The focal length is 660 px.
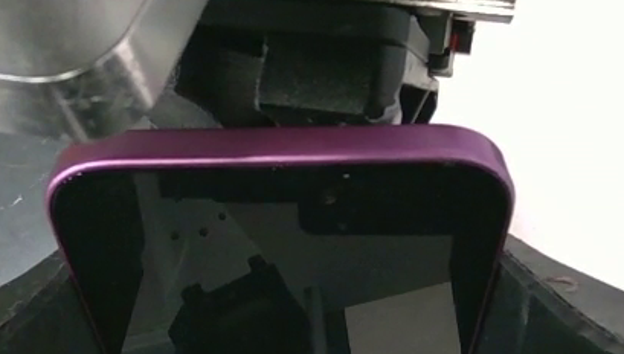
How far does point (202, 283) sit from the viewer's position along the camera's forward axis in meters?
0.117

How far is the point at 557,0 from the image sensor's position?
383 millimetres

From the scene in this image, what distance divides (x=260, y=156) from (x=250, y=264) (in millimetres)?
21

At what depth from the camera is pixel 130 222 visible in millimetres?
107

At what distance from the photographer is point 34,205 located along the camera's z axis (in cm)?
42.8

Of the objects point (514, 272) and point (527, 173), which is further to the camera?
point (527, 173)

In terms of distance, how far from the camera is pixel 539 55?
1.236ft

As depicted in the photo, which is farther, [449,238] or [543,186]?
[543,186]

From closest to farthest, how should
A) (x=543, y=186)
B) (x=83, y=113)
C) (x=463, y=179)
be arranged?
(x=83, y=113) → (x=463, y=179) → (x=543, y=186)

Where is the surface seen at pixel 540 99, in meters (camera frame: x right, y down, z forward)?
(0.127, -0.043, 0.370)

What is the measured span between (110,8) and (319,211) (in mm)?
58

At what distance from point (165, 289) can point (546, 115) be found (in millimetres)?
299

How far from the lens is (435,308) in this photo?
0.118 m

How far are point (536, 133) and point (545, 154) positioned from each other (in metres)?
0.013

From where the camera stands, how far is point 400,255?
11.1 centimetres

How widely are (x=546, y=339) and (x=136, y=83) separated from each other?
0.208 ft

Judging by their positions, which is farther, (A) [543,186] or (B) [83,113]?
(A) [543,186]

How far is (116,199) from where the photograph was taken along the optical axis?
0.340 ft

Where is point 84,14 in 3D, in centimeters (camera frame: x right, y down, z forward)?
(-1.8, -1.3, 5.1)

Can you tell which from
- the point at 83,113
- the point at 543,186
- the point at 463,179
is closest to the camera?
the point at 83,113

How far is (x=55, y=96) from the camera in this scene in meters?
0.056

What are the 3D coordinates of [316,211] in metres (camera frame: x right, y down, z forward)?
(0.001, 0.005, 0.105)

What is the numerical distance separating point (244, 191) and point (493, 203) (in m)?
0.038
